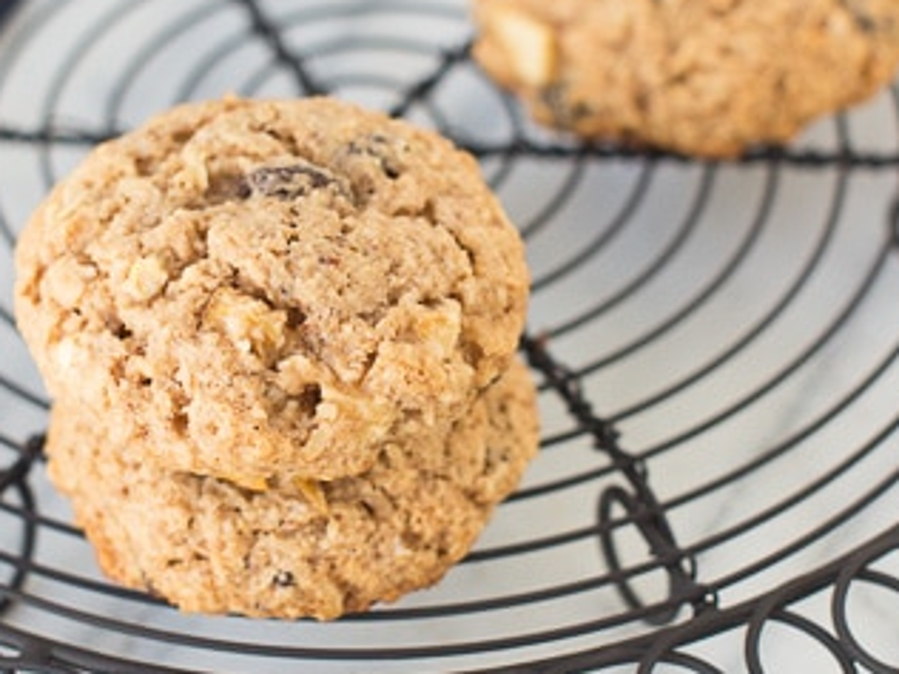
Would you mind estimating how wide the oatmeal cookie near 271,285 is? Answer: 65 mm
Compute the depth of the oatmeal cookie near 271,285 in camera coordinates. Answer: 345 mm
